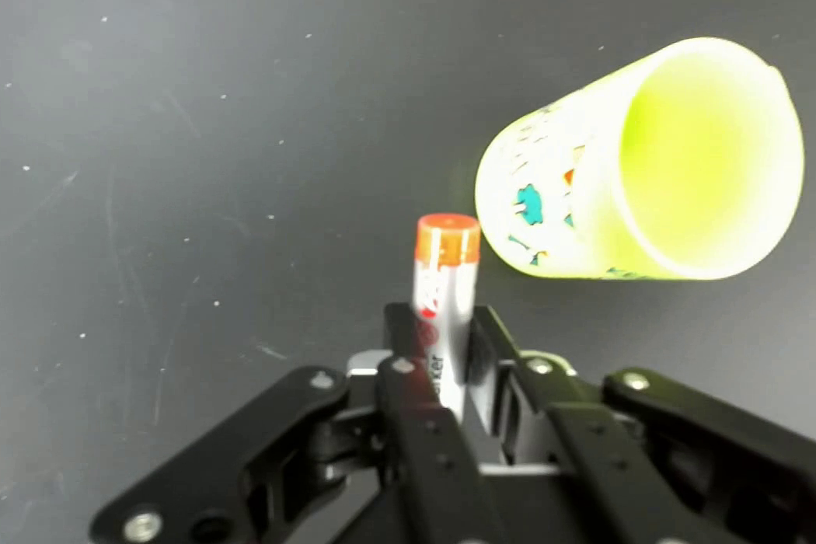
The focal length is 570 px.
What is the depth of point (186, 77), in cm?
25.0
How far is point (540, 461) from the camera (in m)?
0.11
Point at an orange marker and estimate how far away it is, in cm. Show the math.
Position in the image: (448, 232)
Opposite edges: (415, 313), (471, 318)
Size in the image = √((471 - 415)² + (318 - 313)²) = 56 px
Physical size ≈ 1.6 cm
Depth = focal length · physical size / size in the image = 570 · 1.6 / 56 = 16.3 cm
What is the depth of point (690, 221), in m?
0.24
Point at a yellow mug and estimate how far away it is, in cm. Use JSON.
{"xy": [638, 182], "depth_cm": 26.7}
